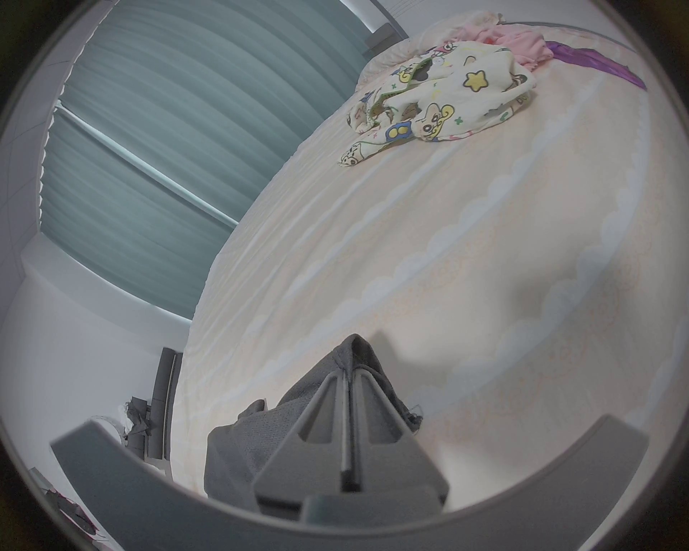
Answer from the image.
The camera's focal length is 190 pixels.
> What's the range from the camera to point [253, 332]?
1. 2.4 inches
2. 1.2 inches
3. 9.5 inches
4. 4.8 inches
3
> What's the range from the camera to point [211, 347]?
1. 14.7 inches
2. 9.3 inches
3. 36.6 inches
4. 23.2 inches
1
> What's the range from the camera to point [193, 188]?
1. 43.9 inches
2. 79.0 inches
1
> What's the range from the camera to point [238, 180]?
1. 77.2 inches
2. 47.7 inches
2
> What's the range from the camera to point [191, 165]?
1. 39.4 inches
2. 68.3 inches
1
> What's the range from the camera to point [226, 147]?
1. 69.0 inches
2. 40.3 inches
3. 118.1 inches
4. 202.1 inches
2
